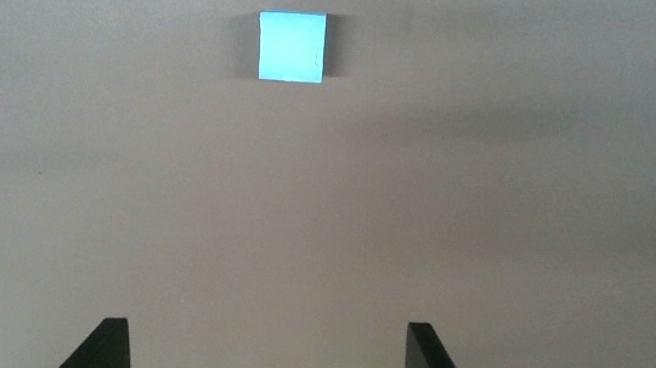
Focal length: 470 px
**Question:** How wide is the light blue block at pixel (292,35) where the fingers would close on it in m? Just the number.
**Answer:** 0.06

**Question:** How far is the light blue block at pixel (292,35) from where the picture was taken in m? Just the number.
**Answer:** 0.42

